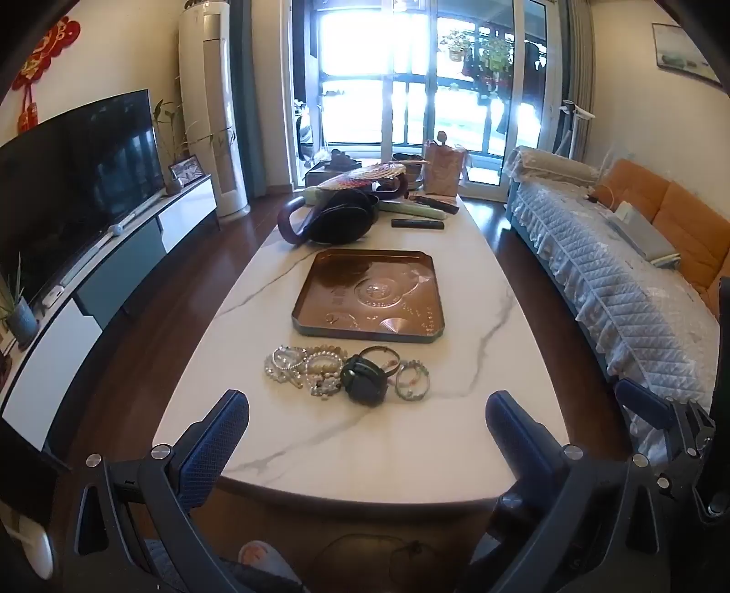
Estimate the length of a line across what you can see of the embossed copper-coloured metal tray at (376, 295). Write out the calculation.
Real size ≈ 26.1 cm
Opposite edges: (300, 292), (439, 297)
Size in pixels = √((439 − 300)² + (297 − 292)²) = 139 px
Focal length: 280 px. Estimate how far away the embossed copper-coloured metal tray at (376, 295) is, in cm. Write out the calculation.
Depth = focal length × real size ÷ size in pixels = 280 × 26.1 ÷ 139 = 52.6 cm
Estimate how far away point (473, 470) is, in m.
0.28
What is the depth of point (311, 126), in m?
2.72
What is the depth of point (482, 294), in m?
0.53
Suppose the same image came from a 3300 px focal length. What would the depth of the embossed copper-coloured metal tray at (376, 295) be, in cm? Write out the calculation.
Depth = focal length × real size ÷ size in pixels = 3300 × 26.1 ÷ 139 = 619.6 cm
